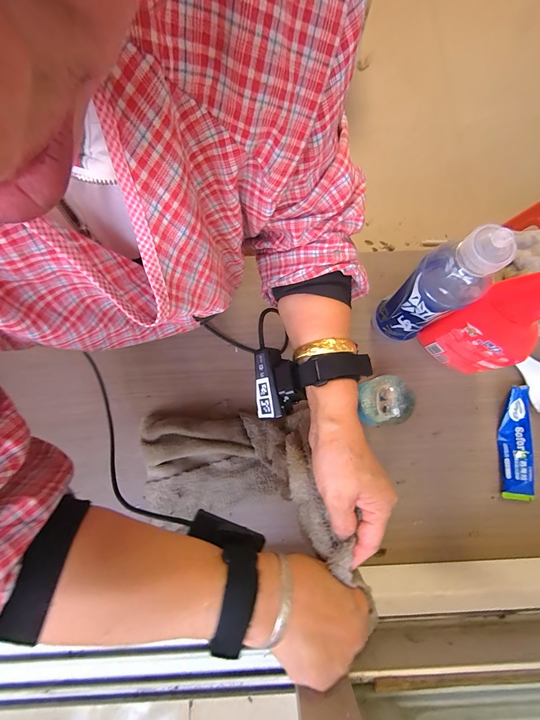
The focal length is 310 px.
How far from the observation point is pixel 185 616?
0.207 metres

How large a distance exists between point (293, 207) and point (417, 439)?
357 mm

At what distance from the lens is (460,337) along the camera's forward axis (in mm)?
379

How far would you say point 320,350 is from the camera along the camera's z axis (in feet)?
0.937

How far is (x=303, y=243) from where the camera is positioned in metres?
0.279

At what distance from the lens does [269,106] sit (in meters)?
0.159

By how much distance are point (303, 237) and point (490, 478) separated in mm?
418

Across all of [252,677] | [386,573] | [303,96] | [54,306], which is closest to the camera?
[303,96]

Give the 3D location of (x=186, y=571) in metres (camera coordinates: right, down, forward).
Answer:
(-0.059, 0.148, 0.220)

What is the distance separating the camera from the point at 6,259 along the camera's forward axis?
0.172m

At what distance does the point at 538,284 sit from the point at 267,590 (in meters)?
0.337

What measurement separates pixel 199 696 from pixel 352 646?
0.686 ft

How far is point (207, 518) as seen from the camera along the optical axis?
0.277m

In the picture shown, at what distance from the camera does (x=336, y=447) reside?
259mm

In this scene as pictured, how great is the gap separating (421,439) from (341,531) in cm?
24.2

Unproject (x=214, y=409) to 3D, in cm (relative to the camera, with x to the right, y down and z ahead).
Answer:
(-7.9, 7.0, 44.2)

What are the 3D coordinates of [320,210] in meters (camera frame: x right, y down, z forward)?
(0.043, -0.127, 0.267)

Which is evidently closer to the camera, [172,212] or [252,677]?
[172,212]

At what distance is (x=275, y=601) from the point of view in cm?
23.4

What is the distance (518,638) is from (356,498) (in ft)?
0.794

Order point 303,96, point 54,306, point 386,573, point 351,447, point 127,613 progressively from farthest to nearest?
point 386,573 → point 351,447 → point 54,306 → point 127,613 → point 303,96

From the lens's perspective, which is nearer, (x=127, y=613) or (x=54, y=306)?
(x=127, y=613)

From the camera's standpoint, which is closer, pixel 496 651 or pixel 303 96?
pixel 303 96
